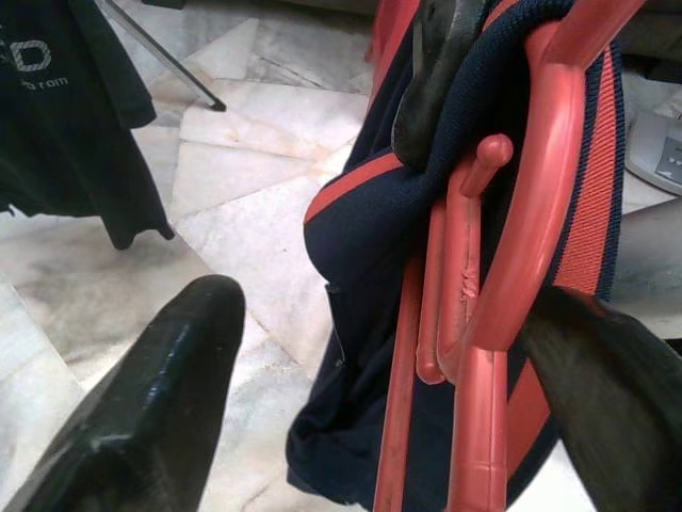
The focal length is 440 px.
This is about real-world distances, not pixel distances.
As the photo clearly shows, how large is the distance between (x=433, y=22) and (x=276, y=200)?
35.01 inches

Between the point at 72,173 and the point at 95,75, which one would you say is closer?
the point at 95,75

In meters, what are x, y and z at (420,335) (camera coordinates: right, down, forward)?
(0.022, 0.023, 0.125)

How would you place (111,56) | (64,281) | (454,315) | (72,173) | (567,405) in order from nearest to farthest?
(567,405) → (454,315) → (111,56) → (72,173) → (64,281)

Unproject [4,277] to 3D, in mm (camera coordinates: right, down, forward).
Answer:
(-697, 42, 880)

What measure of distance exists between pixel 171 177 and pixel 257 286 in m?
0.349

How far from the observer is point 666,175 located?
108.5cm

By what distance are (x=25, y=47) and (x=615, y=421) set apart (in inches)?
25.61

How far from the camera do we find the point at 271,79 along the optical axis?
1.175 m

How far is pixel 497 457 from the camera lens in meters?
0.086

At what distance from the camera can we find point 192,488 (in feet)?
0.220

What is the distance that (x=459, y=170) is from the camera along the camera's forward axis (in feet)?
0.384

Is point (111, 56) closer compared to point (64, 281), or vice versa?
point (111, 56)

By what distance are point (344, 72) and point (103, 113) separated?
0.771 metres

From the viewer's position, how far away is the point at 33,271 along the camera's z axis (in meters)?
0.890

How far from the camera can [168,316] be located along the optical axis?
75 mm

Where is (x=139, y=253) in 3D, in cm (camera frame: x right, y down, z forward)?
(-43.9, -0.8, 92.0)

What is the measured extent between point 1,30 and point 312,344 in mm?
646

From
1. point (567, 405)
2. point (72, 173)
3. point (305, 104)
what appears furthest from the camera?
point (305, 104)

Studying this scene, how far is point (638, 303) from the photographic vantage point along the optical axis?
27.1 cm

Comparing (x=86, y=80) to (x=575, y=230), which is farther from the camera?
(x=86, y=80)

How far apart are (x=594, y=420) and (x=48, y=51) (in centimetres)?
64.4

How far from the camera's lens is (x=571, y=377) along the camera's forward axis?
0.079 m
